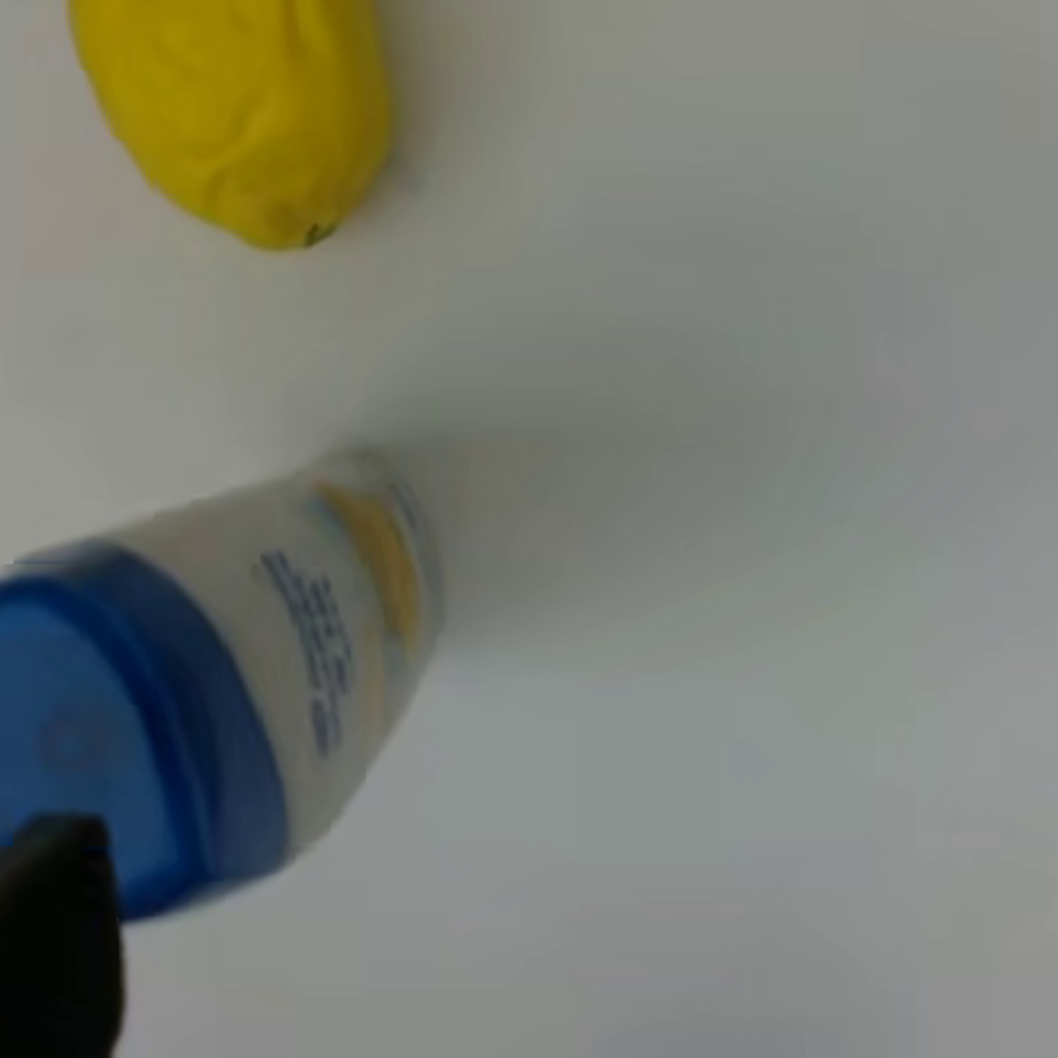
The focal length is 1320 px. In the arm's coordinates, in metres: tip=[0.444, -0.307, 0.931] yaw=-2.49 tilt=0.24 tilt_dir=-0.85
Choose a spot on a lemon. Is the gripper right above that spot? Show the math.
Lemon: at (247, 104)
Spot straight below the gripper: (603, 538)
Error right in the picture ≈ -0.070 m
Error up in the picture ≈ 0.093 m
Picture right, in the arm's axes = (cos(yaw), sin(yaw)) = (cos(-2.49), sin(-2.49)) = (-0.795, -0.606)
Picture up, in the arm's axes = (-sin(yaw), cos(yaw)) = (0.606, -0.795)
Move = error right × picture right + error up × picture up = -0.070 × (-0.795, -0.606) + 0.093 × (0.606, -0.795) = (0.112, -0.032) m
Target = tip + move = (0.444, -0.307) + (0.112, -0.032) = (0.556, -0.339) m
Length of the move = √(0.112² + (-0.032)²) = 0.116 m
Lined up (within 0.02 m)? 0.116 ≥ 0.02, so no
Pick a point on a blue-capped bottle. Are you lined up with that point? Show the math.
Blue-capped bottle: at (192, 677)
Spot straight below the gripper: (603, 538)
Error right in the picture ≈ -0.052 m
Error up in the picture ≈ 0.007 m (measured in the arm's xy plane; from this camera angle, the point appears below the landing spot)
Picture right, in the arm's axes = (cos(yaw), sin(yaw)) = (cos(-2.49), sin(-2.49)) = (-0.795, -0.606)
Picture up, in the arm's axes = (-sin(yaw), cos(yaw)) = (0.606, -0.795)
Move = error right × picture right + error up × picture up = -0.052 × (-0.795, -0.606) + 0.007 × (0.606, -0.795) = (0.046, 0.026) m
Target = tip + move = (0.444, -0.307) + (0.046, 0.026) = (0.490, -0.281) m
Length of the move = √(0.046² + 0.026²) = 0.053 m
Lined up (within 0.02 m)? 0.053 ≥ 0.02, so no
